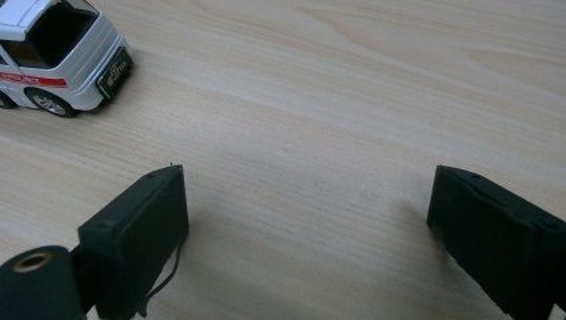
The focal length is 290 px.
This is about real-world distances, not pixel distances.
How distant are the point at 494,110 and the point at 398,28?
6.2cm

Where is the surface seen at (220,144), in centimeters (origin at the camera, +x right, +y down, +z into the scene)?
(-2.5, -0.7, 11.7)

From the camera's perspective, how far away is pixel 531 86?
0.134m

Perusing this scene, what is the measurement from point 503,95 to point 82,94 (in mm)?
179

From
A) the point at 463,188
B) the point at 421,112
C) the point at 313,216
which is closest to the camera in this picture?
the point at 463,188

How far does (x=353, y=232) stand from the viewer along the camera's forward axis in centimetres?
10.1

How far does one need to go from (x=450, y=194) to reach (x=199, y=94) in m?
0.105

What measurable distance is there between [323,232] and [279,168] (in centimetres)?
2.9

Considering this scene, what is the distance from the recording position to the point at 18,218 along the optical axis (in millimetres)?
102

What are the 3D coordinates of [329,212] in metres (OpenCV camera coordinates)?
(0.017, 0.019, 0.104)

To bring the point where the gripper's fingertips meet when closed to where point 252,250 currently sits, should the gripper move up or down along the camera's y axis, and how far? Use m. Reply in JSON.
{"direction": "down", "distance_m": 0.022}

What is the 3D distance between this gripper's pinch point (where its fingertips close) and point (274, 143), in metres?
0.020

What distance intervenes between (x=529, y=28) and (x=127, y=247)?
206 mm

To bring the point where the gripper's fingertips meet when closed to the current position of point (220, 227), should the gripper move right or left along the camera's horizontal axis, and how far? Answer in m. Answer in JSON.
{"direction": "left", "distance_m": 0.030}

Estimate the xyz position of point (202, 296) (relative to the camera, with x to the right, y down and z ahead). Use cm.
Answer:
(-2.5, 4.3, 9.1)

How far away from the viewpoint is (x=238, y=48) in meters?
0.144

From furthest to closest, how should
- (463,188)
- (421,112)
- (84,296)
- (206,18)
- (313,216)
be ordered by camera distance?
1. (206,18)
2. (421,112)
3. (313,216)
4. (463,188)
5. (84,296)

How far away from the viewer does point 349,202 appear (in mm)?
106

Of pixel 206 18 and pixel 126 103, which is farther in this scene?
pixel 206 18

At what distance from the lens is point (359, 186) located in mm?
109

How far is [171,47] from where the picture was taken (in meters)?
0.144

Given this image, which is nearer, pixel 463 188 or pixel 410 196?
pixel 463 188

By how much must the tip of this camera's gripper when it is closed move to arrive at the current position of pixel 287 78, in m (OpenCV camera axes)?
(-0.006, -0.047, 0.022)

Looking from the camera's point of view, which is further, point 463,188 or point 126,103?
point 126,103

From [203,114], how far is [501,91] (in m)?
0.135

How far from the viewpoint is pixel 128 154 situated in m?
0.115

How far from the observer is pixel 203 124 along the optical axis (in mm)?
122
